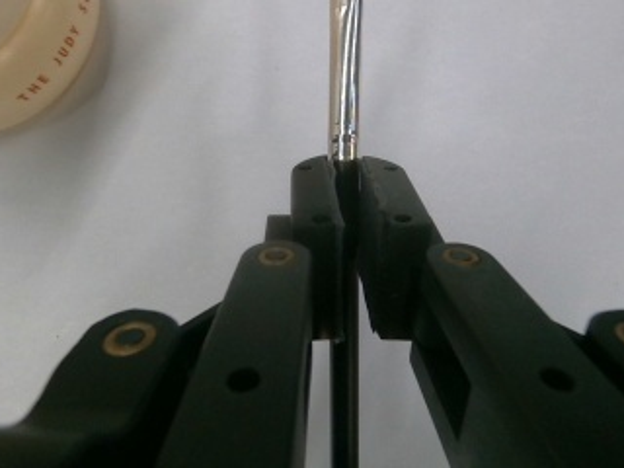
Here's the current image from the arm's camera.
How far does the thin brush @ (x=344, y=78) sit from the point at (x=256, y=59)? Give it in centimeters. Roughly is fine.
I get 6 centimeters.
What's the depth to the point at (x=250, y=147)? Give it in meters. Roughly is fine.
The depth is 0.16 meters.
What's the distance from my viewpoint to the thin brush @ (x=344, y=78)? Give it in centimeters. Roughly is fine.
I'd say 12 centimeters.
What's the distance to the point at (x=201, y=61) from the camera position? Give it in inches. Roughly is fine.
The depth is 6 inches.
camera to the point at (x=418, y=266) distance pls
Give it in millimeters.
Depth: 87 millimeters.
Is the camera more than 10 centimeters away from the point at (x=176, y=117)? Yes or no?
yes
